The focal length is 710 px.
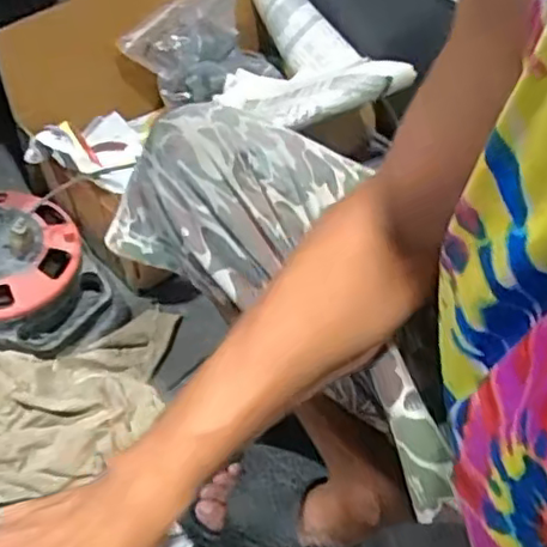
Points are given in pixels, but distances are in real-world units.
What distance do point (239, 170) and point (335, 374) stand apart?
0.606 feet

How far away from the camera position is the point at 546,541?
0.281 meters

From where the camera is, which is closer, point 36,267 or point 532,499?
point 532,499

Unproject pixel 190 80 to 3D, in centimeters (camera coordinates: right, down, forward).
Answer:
(-11.9, -27.8, 101.3)

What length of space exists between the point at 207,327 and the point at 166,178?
1.303ft

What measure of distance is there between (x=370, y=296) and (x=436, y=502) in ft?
0.410

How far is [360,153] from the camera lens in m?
1.156

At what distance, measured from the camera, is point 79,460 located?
0.789m

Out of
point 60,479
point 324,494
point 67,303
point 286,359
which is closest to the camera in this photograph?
point 286,359

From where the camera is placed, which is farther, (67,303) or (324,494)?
(67,303)

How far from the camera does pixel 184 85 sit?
1010 millimetres

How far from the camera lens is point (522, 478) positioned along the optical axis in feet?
0.953

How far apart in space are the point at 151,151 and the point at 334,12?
23.39 inches

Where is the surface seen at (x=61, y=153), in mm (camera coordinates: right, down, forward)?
(-250, -142, 837)

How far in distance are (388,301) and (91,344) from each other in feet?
1.781

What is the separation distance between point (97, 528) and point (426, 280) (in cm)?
24.0

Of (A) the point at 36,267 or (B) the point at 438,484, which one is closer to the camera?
(B) the point at 438,484

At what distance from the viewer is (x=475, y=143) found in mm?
322

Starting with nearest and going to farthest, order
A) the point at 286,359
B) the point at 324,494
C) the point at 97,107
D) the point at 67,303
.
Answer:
the point at 286,359, the point at 324,494, the point at 67,303, the point at 97,107

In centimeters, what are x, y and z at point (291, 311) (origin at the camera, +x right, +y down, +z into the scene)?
(1.1, 2.2, 42.1)

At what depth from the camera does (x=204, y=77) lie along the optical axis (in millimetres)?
1020

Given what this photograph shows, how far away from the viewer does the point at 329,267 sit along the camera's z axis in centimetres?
41.8

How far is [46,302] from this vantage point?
2.797ft
